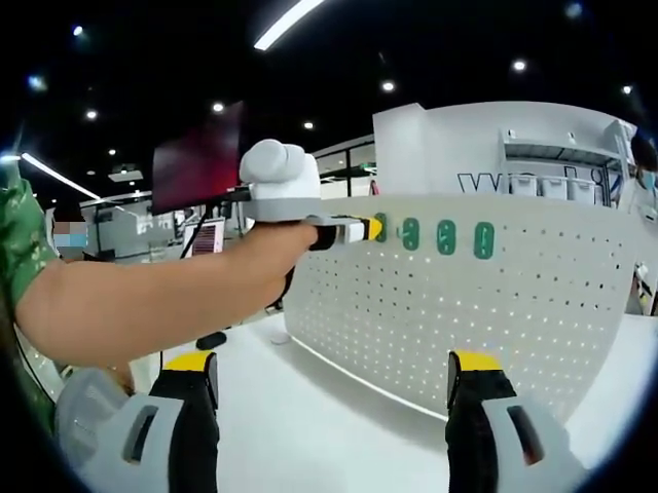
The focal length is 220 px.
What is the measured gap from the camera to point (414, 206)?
0.276 metres

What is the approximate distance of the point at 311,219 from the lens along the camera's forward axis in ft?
0.672

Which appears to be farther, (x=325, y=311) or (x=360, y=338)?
(x=325, y=311)

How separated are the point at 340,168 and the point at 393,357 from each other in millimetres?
4253

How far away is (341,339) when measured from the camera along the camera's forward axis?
430 millimetres

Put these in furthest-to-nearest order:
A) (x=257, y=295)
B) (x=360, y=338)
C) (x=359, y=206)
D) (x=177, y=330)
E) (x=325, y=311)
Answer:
1. (x=325, y=311)
2. (x=360, y=338)
3. (x=359, y=206)
4. (x=257, y=295)
5. (x=177, y=330)

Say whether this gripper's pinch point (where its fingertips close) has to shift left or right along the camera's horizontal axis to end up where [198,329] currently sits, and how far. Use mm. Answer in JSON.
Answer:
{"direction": "left", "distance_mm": 120}

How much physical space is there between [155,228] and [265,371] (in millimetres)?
6068

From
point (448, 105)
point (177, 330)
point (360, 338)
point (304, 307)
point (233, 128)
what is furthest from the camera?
point (448, 105)

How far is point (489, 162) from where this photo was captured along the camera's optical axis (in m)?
1.855

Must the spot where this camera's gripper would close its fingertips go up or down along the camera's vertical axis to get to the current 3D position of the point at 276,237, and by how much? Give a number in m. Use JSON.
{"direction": "up", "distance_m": 0.070}

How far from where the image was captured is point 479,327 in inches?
8.92

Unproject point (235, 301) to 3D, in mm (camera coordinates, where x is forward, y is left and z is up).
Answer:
(162, 79, -39)

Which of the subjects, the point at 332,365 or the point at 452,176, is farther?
the point at 452,176

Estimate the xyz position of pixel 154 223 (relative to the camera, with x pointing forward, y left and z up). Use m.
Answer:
(4.329, 4.746, 0.824)

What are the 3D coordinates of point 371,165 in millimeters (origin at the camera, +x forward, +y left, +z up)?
(3631, -701, 1585)

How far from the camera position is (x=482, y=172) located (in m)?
1.949

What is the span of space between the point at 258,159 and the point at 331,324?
36.9 centimetres

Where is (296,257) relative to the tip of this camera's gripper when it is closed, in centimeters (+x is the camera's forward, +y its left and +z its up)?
(7.1, 4.4, 5.2)

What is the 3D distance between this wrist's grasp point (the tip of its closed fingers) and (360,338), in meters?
0.287

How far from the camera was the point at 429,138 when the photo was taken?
89.97 inches

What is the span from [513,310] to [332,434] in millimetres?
330

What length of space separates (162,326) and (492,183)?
278.1cm

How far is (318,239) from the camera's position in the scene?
21.4 cm

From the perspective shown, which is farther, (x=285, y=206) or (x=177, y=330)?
(x=285, y=206)

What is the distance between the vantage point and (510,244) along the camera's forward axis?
0.189 meters

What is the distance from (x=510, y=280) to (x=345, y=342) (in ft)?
1.082
